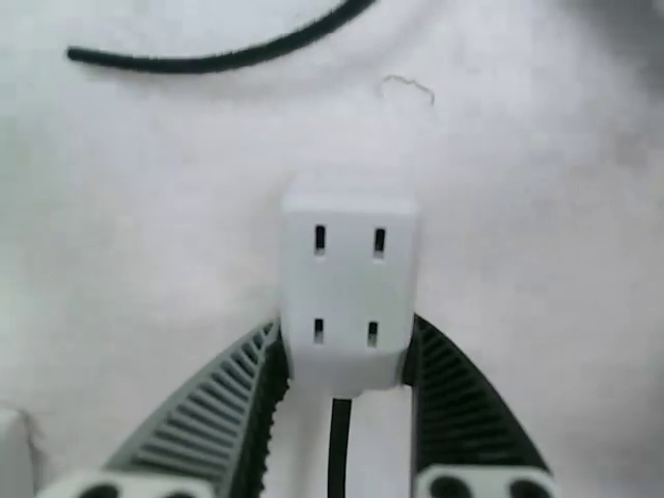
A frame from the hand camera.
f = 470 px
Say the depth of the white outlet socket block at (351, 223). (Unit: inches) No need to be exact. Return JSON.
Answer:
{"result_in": 4}
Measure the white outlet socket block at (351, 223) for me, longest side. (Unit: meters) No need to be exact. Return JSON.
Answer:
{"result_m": 0.05}
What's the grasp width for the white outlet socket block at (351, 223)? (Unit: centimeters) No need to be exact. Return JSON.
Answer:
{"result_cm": 3}
